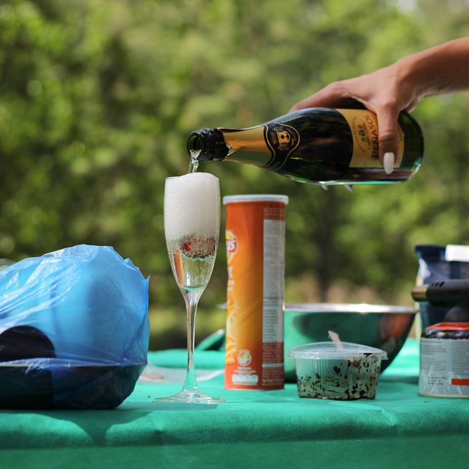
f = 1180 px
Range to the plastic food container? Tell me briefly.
Somewhere near 1.31 meters.

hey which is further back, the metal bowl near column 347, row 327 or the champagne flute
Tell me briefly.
The metal bowl, by depth.

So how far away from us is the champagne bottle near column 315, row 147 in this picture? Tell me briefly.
The camera is 1.52 meters from the champagne bottle near column 315, row 147.

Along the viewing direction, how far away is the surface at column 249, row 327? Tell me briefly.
1.40 meters, roughly.

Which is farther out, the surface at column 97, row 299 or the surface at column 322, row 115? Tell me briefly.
the surface at column 322, row 115

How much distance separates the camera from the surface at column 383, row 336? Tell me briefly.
The camera is 1.50 meters from the surface at column 383, row 336.

